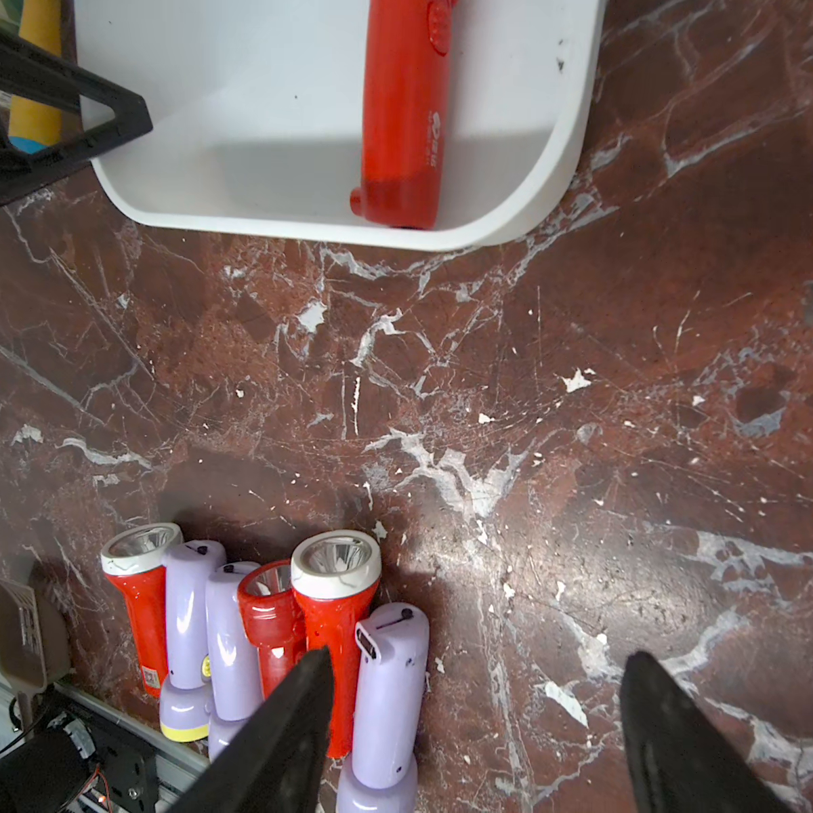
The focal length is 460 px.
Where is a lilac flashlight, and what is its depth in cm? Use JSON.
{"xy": [377, 783], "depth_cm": 25.6}
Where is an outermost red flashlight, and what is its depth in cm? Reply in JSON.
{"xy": [133, 551], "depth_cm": 32.0}
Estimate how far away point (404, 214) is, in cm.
20.2
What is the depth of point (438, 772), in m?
0.284
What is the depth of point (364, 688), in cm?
24.9
